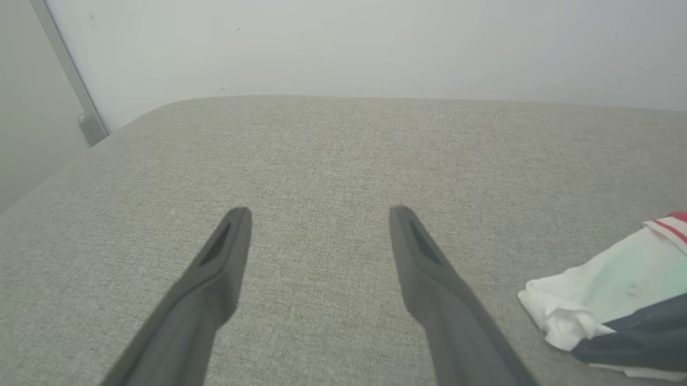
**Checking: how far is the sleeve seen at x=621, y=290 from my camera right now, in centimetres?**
18.4 centimetres

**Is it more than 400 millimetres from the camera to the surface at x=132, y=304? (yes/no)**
No

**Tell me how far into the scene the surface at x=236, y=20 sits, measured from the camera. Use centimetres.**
59.8 centimetres

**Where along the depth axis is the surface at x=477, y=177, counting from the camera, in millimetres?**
273 millimetres

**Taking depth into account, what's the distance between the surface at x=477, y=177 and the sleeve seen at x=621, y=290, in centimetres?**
11.8 centimetres

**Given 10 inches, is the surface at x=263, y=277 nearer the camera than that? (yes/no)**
Yes

